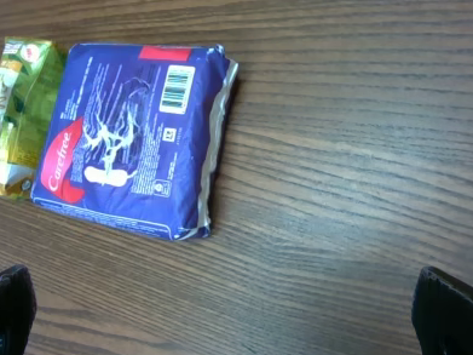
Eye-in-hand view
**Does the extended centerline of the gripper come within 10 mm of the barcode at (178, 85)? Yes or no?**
no

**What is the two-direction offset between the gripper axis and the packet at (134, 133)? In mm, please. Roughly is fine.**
Shift 58 mm to the left and 30 mm down.

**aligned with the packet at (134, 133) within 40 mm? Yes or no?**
no

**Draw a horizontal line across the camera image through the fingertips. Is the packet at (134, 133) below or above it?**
The packet at (134, 133) appears above the fingertips in the camera image.

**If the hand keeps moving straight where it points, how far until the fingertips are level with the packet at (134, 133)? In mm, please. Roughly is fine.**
The packet at (134, 133) is 164 mm ahead.

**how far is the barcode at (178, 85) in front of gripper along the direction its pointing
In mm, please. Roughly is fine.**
178 mm from the fingertips.

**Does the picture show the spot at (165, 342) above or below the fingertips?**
The spot at (165, 342) appears below the fingertips in the picture.

